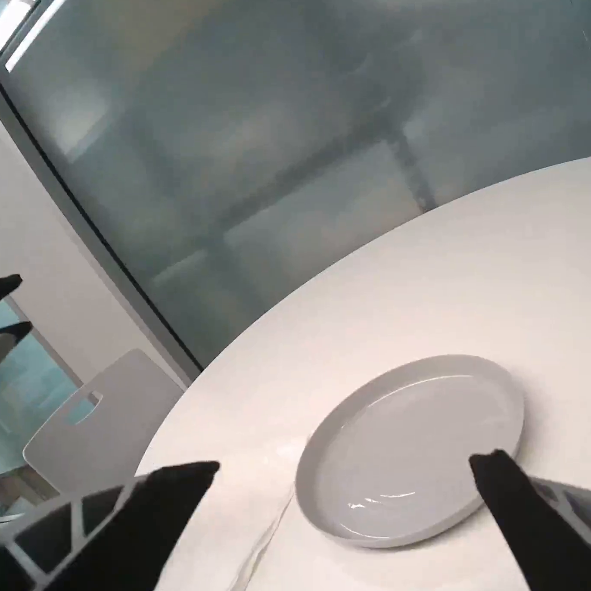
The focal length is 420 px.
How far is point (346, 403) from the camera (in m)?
0.39
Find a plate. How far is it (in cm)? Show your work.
Position in the image: (409, 453)
Edges: (305, 514), (520, 392)
Size in pixels = √((520 − 305)² + (514 − 392)²) = 247 px
True size ≈ 18.0 cm
Distance from the camera = focal length × true size / size in pixels = 420 × 18.0 / 247 = 30.6 cm
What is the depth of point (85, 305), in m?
1.31
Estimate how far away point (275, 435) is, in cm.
44.8
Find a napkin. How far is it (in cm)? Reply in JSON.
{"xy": [229, 536], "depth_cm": 34.5}
